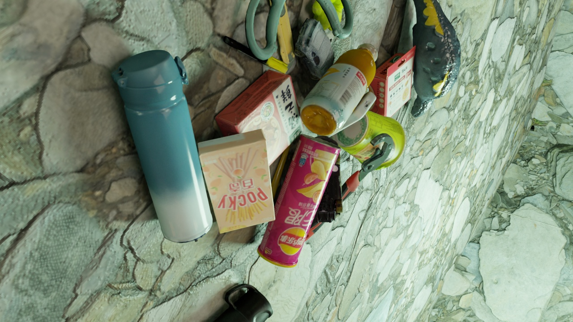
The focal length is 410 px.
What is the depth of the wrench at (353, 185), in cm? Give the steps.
Opposite edges: (381, 133), (307, 239)
Physical size across the view ≈ 24.2 cm
Apparent size = √((381 - 307)² + (239 - 133)²) = 129 px
Distance from the camera = focal length × physical size / apparent size = 410 × 24.2 / 129 = 76.9 cm
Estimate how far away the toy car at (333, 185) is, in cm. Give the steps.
Opposite edges: (331, 138), (327, 222)
Physical size across the view ≈ 14.8 cm
Apparent size = √((331 - 327)² + (222 - 138)²) = 84 px
Distance from the camera = focal length × physical size / apparent size = 410 × 14.8 / 84 = 72.2 cm
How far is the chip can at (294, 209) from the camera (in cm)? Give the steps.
Opposite edges: (325, 137), (276, 265)
Physical size across the view ≈ 22.4 cm
Apparent size = √((325 - 276)² + (265 - 137)²) = 137 px
Distance from the camera = focal length × physical size / apparent size = 410 × 22.4 / 137 = 67.0 cm
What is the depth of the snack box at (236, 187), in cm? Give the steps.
Opposite edges: (229, 135), (249, 226)
Physical size across the view ≈ 12.5 cm
Apparent size = √((249 - 229)² + (226 - 135)²) = 93 px
Distance from the camera = focal length × physical size / apparent size = 410 × 12.5 / 93 = 55.1 cm
